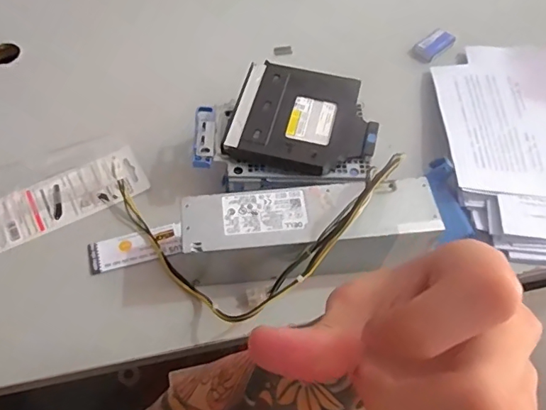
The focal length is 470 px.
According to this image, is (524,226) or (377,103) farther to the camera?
(377,103)

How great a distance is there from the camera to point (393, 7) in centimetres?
71.5

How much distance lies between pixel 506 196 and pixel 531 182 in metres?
0.036

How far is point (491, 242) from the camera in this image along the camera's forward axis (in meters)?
0.509

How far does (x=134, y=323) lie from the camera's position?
1.483 feet

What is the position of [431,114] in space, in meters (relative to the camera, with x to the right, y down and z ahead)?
(0.193, -0.109, 0.599)

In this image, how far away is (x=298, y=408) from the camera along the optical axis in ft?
0.879

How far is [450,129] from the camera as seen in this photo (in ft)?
1.886

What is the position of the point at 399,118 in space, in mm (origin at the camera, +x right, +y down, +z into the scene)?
(156, -106, 604)

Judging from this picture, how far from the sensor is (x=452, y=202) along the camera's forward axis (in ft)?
1.742

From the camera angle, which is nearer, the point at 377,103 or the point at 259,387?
the point at 259,387

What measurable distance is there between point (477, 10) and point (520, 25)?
0.062 metres

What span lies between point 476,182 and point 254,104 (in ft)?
0.842

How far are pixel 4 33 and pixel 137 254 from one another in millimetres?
412

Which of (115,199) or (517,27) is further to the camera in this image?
(517,27)

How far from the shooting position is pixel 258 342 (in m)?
0.156

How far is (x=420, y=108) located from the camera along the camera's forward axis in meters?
0.608

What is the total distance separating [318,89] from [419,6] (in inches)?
11.11

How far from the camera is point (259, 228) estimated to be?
0.432 m

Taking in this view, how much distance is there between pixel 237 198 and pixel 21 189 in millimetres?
262

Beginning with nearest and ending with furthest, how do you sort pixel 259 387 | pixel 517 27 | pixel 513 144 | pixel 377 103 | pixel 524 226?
pixel 259 387, pixel 524 226, pixel 513 144, pixel 377 103, pixel 517 27

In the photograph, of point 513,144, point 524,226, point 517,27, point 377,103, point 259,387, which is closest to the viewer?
point 259,387

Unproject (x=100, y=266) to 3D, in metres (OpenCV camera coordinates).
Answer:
(-0.181, 0.065, 0.480)
